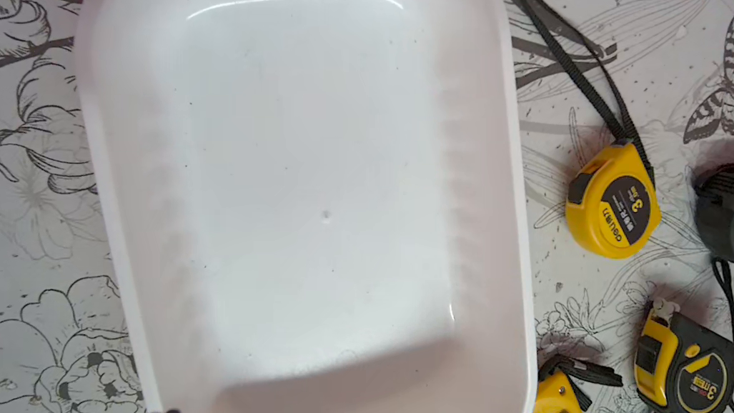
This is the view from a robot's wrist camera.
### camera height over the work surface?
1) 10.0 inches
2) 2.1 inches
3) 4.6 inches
1

